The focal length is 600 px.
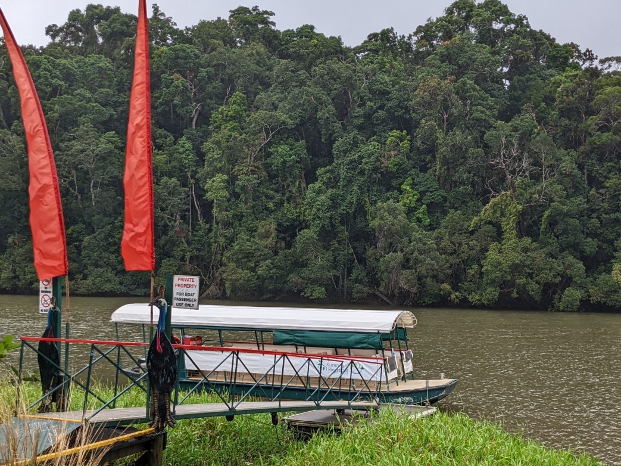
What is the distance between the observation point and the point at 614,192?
4031 cm

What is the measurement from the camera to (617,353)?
22.2 meters

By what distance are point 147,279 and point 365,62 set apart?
2483cm

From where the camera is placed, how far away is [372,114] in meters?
47.1

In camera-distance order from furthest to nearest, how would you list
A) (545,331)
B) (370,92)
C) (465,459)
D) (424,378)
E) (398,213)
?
1. (370,92)
2. (398,213)
3. (545,331)
4. (424,378)
5. (465,459)

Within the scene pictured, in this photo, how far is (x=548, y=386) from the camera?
17.0m

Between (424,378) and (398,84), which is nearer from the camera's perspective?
(424,378)

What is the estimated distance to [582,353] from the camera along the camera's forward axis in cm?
2215

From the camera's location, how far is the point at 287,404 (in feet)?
30.4

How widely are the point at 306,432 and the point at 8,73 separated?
5041cm

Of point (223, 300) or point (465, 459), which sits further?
point (223, 300)

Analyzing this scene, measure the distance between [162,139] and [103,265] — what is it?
1159 centimetres

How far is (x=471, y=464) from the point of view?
22.4ft

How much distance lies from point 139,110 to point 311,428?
6.31 meters

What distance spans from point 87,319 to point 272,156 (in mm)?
21264

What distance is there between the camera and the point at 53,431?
5.92m

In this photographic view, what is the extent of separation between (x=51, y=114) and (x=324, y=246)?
23.3 metres

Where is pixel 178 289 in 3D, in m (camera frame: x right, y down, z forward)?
(-1.53, 0.66, 6.93)

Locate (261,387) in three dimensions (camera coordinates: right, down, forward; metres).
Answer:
(-1.07, 3.40, 13.06)

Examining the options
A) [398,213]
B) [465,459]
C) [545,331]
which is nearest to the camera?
[465,459]

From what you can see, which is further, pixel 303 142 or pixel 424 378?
pixel 303 142

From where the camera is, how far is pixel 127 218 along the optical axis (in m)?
6.79

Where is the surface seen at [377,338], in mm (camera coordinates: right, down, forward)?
(1545, 2450, 13772)
